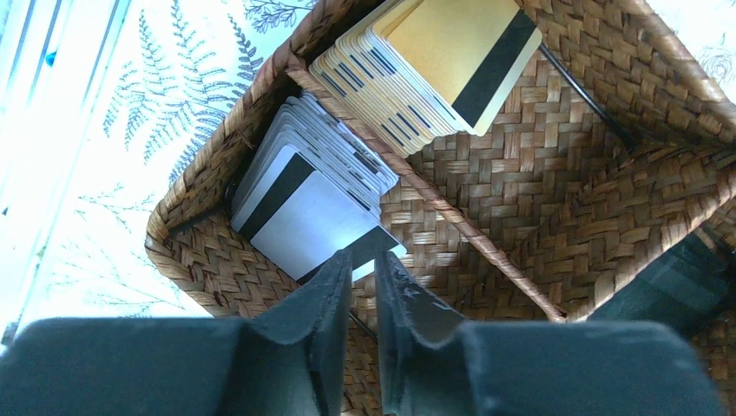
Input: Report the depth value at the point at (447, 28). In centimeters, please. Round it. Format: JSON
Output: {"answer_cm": 16}
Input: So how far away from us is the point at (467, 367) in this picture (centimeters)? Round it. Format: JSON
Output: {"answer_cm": 4}
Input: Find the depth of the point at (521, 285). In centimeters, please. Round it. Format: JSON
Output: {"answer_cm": 14}
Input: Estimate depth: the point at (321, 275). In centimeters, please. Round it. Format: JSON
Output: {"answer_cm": 11}
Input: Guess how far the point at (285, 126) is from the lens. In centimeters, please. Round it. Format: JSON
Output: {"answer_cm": 16}
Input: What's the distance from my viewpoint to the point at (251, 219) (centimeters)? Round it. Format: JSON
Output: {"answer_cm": 20}
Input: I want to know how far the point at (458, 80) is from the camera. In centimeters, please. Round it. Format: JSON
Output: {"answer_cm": 15}
